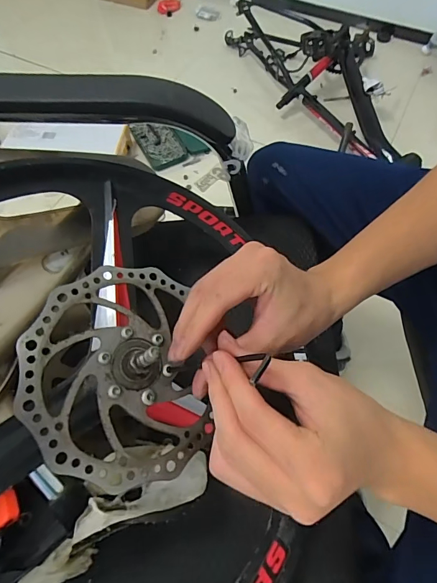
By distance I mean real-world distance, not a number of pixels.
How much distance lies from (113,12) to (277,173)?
1486 millimetres

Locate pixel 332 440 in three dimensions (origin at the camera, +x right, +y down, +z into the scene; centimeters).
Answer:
(6.1, 7.6, 21.5)

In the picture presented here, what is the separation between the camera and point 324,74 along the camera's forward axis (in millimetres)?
1279

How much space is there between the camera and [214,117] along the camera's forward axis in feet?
1.272

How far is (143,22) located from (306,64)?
694 millimetres

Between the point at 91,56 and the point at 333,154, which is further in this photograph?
the point at 91,56

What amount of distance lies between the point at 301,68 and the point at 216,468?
4.766 ft

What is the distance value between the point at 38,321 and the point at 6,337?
0.094 meters

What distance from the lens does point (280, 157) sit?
541mm

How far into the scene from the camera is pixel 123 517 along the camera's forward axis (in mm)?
316

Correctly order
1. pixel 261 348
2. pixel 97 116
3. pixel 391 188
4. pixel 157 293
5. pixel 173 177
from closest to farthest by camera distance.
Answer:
pixel 261 348
pixel 157 293
pixel 97 116
pixel 391 188
pixel 173 177

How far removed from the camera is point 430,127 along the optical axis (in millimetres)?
1438

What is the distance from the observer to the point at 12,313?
1.158 ft

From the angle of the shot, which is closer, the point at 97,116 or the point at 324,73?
the point at 97,116

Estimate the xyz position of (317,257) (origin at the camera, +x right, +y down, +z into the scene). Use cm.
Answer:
(13.2, -4.9, 51.3)

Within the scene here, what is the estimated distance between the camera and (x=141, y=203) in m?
0.410

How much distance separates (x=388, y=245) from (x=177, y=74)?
1350mm

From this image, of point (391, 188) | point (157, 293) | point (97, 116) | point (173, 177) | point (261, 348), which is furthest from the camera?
point (173, 177)

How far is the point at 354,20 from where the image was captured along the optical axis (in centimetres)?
147.8

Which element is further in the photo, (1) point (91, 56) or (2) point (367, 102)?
(1) point (91, 56)

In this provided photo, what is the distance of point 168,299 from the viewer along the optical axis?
1.073 ft

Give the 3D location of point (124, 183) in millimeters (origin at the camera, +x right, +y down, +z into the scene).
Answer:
(-96, -115, 400)

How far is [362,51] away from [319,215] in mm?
1199
